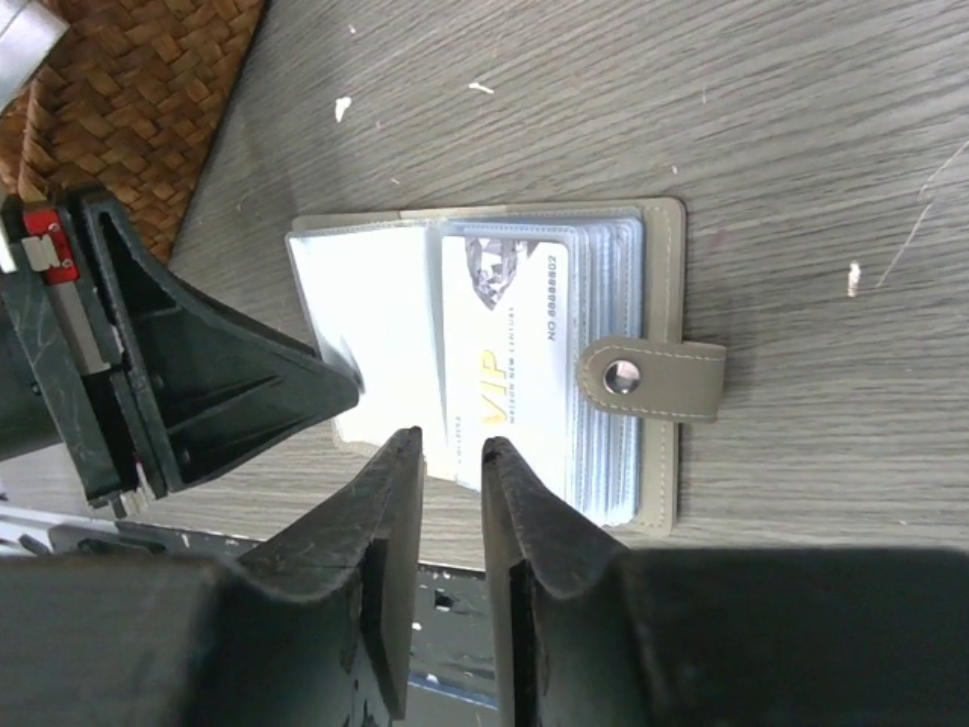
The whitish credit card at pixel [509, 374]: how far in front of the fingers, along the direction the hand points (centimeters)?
About 5.0 centimeters.

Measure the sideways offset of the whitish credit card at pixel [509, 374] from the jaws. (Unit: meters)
Right by 0.018 meters.

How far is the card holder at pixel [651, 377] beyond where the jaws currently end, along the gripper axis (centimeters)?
About 3.1 centimeters.

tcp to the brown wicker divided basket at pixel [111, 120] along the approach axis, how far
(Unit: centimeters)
About 15.3 centimeters.

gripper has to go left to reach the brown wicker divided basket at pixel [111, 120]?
Yes.

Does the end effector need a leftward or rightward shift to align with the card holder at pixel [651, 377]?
Right.

